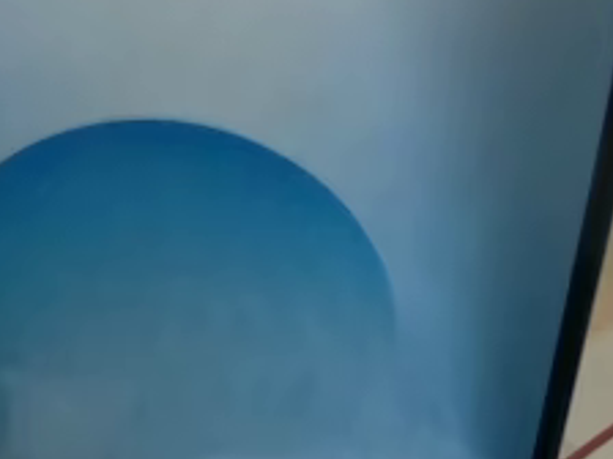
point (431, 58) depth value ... 7 centimeters
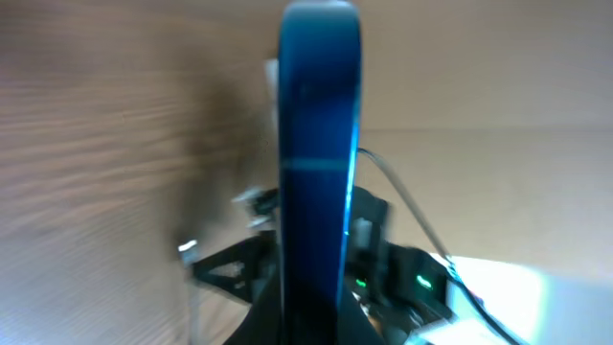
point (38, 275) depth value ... 25 centimeters
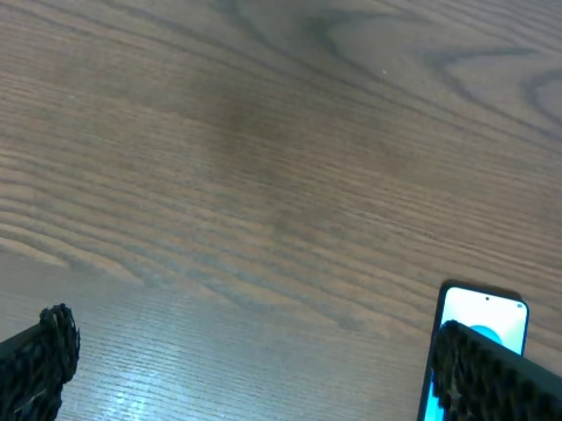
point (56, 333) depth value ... 9 centimeters
